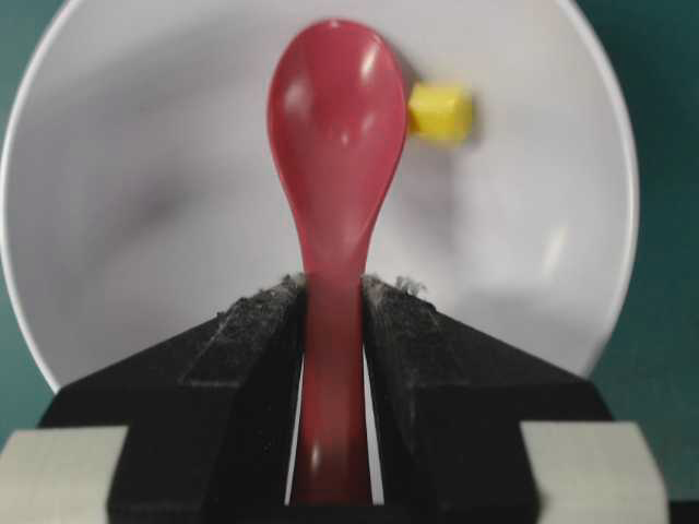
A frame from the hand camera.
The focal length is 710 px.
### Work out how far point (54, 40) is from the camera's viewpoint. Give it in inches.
7

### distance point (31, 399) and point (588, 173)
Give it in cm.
20

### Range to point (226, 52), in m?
0.20

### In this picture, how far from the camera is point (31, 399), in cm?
25

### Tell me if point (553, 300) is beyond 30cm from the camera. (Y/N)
N

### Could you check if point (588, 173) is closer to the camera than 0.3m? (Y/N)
Y

